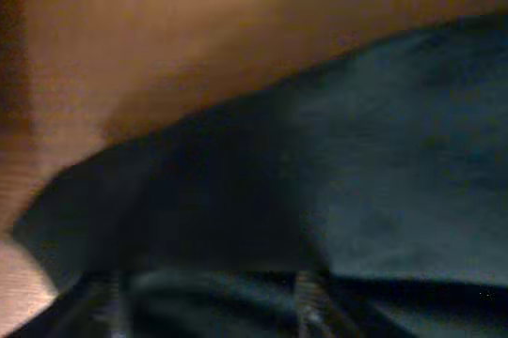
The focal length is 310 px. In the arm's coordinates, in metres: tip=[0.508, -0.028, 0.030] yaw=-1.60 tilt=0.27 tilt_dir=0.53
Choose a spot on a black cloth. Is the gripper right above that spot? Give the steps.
Black cloth: pixel (359, 169)
Going straight down, the gripper lands at: (217, 237)
Error right in the image ≈ 0.052 m
Error up in the image ≈ 0.030 m
Image right, in the arm's axes = (cos(yaw), sin(yaw)) = (cos(-1.60), sin(-1.60)) = (-0.029, -1.000)
Image up, in the arm's axes = (-sin(yaw), cos(yaw)) = (1.000, -0.029)
Move = error right × image right + error up × image up = 0.052 × (-0.029, -1.000) + 0.030 × (1.000, -0.029) = (0.028, -0.053) m
Goal = tip + move = (0.508, -0.028) + (0.028, -0.053) = (0.536, -0.081) m
Length of the move = √(0.028² + (-0.053)²) = 0.060 m
Lined up (within 0.02 m)? 0.060 ≥ 0.02, so no
